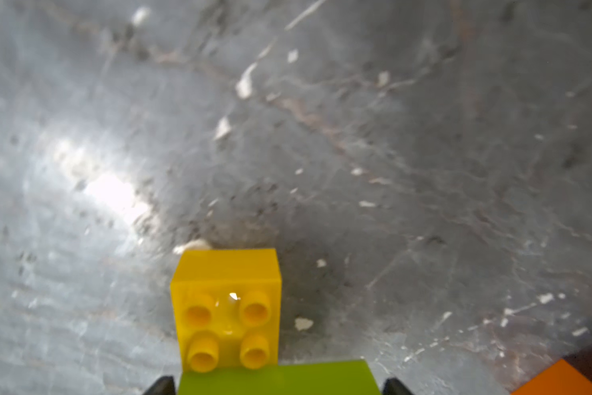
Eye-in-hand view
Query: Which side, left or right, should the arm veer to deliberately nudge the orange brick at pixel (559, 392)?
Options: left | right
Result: right
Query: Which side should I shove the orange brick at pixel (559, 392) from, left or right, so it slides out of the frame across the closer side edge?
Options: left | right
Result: left
